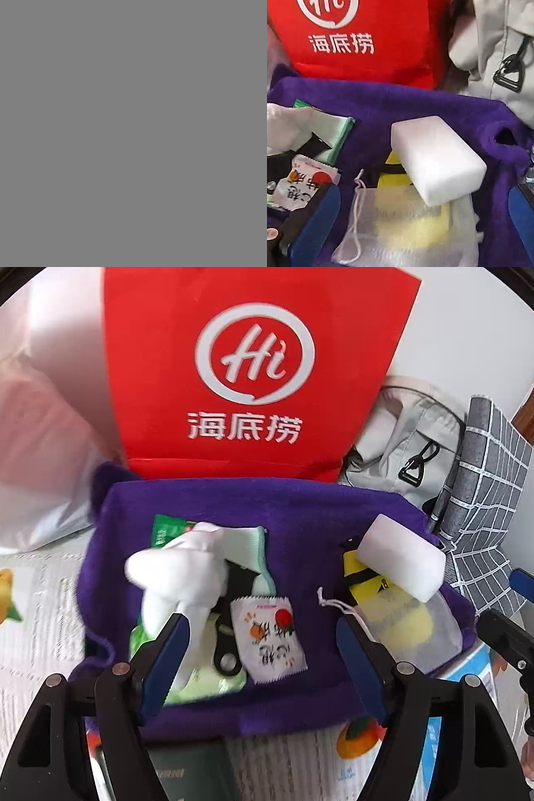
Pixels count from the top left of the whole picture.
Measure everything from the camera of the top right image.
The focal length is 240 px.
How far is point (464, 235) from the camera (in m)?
0.158
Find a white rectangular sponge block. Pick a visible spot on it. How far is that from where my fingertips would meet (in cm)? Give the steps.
Where the fingertips would meet: pixel (426, 187), depth ≈ 12.9 cm
White rectangular sponge block: pixel (437, 158), depth ≈ 18.5 cm
Forward = object depth − fingertip depth = 18.5 − 12.9 = 5.6 cm
Right of the fingertips ≈ 0.9 cm
Down from the fingertips ≈ -0.8 cm
Distance = √(forward² + right² + down²) = √(5.6² + 0.9² + (-0.8)²) = 5.7 cm
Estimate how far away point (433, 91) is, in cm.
28.3
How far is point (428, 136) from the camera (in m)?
0.204
